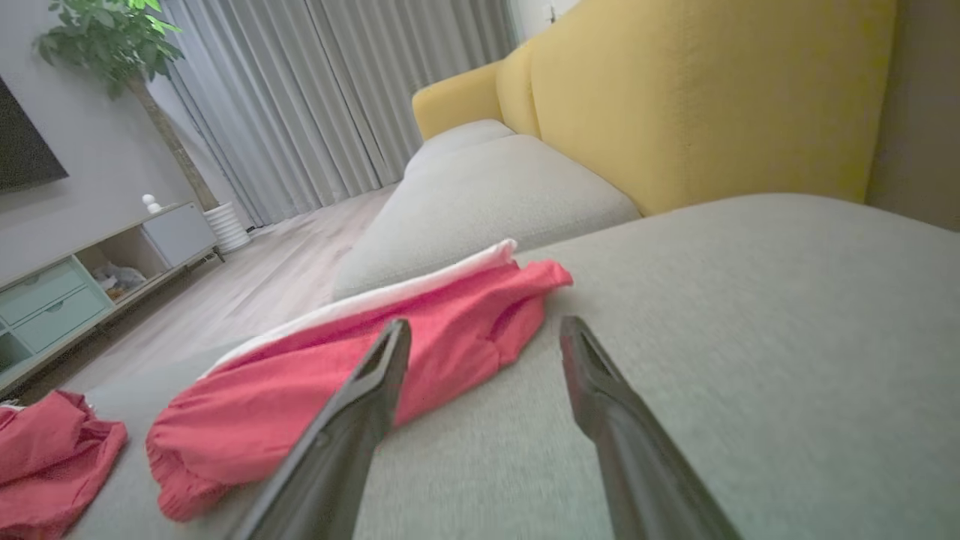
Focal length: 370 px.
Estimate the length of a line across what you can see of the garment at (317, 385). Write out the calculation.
Real size ≈ 30.0 cm
Edges: (150, 461), (568, 273)
Size in the image = √((568 − 150)² + (461 − 273)²) = 458 px
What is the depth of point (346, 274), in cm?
65.3
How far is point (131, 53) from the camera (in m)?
2.370
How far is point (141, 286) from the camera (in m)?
2.137
